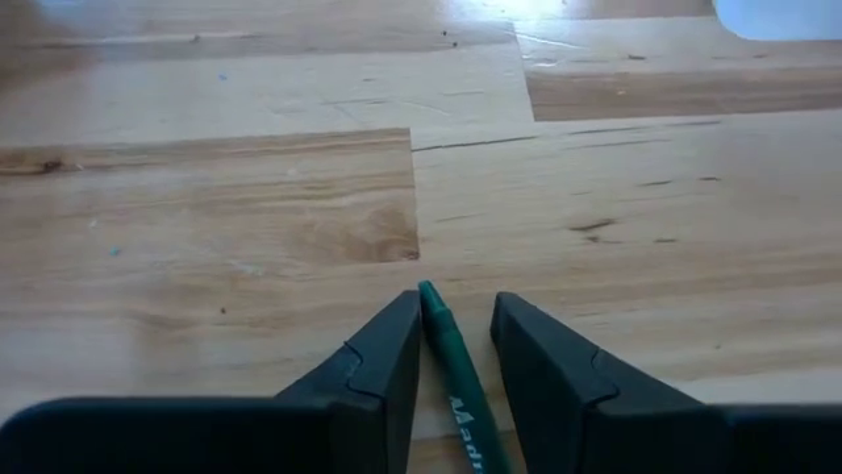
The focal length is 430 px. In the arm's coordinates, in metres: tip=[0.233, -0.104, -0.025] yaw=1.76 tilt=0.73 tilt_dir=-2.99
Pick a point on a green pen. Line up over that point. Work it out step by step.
Green pen: pixel (445, 362)
Spot straight below the gripper: (463, 314)
Gap right in the picture ≈ -0.007 m
Gap up in the picture ≈ -0.013 m
Picture right, in the arm's axes = (cos(yaw), sin(yaw)) = (cos(1.76), sin(1.76)) = (-0.188, 0.982)
Picture up, in the arm's axes = (-sin(yaw), cos(yaw)) = (-0.982, -0.188)
Move = gap right · picture right + gap up · picture up = -0.007 · (-0.188, 0.982) + (-0.013) · (-0.982, -0.188) = (0.014, -0.004) m
Target = tip + move = (0.233, -0.104) + (0.014, -0.004) = (0.247, -0.108) m
Length of the move = √(0.014² + (-0.004)²) = 0.015 m
Lined up already (within 0.02 m)? 0.015 < 0.02, so yes
